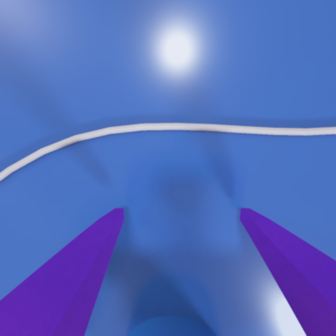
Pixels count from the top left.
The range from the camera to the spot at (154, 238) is 0.151 meters.
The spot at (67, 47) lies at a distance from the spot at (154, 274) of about 0.171 meters.
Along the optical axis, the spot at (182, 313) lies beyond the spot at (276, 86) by 0.047 meters.
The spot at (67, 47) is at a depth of 0.121 meters.
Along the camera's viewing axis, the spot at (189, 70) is 0.121 meters out.
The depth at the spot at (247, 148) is 0.131 meters.
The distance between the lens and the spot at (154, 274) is 0.159 meters.
